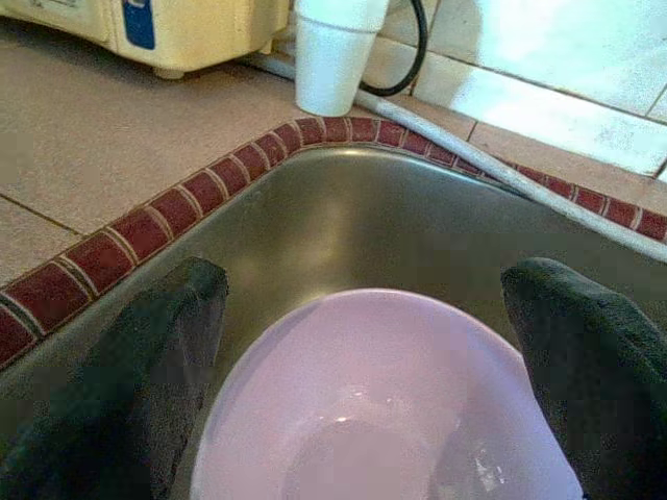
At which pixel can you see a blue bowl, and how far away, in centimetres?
No blue bowl in view

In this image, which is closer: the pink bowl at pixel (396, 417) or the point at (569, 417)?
point at (569, 417)

